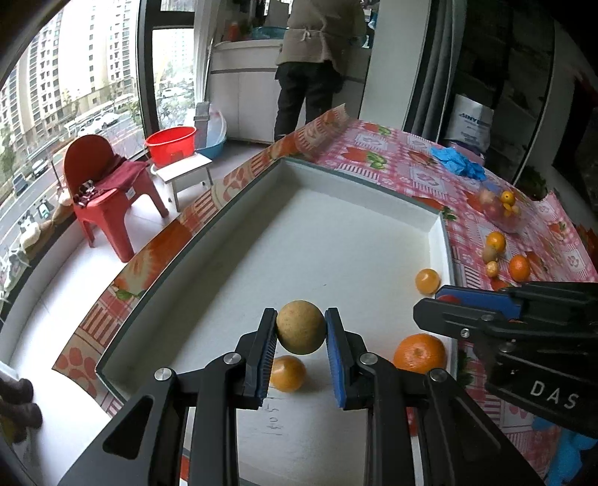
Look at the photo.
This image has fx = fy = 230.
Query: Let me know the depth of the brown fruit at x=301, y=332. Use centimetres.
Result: about 9.9 cm
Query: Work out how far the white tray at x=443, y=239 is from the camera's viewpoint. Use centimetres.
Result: about 20.6 cm
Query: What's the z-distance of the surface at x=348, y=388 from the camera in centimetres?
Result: about 6.7 cm
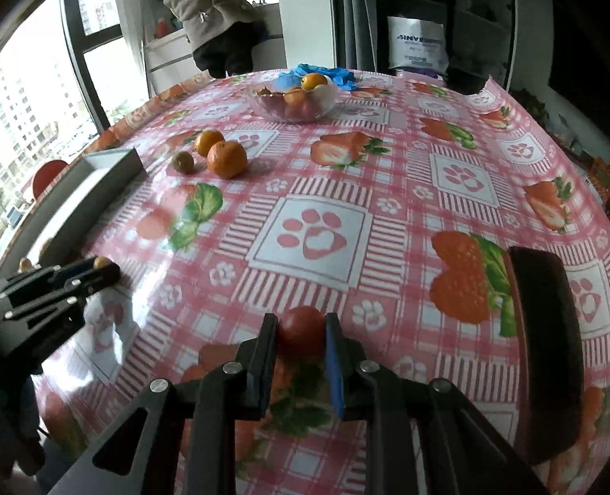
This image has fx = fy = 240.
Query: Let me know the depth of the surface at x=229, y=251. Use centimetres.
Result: about 16.5 cm
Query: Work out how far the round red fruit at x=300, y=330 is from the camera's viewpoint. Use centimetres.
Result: about 10.6 cm
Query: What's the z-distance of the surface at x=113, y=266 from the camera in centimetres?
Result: about 15.1 cm
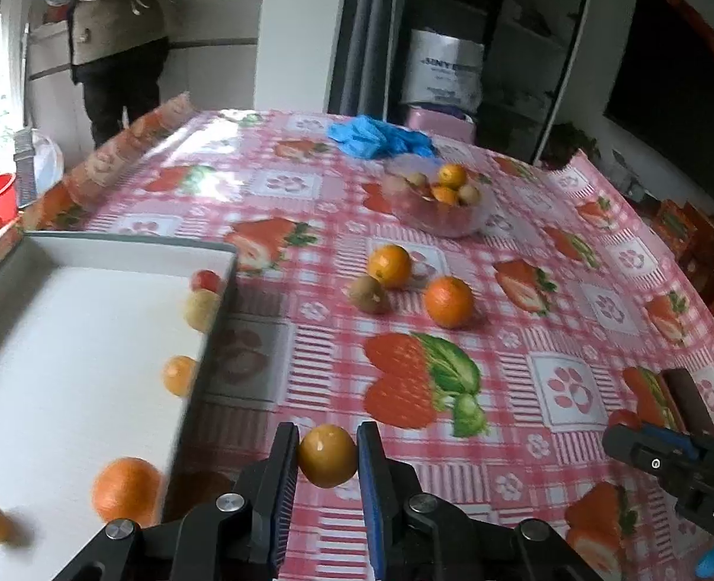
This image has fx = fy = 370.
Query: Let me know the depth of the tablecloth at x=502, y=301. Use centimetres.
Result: about 31.0 cm
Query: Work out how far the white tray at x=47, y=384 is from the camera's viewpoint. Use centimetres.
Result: about 16.3 cm
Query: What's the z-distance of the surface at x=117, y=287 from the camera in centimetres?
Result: about 23.6 cm
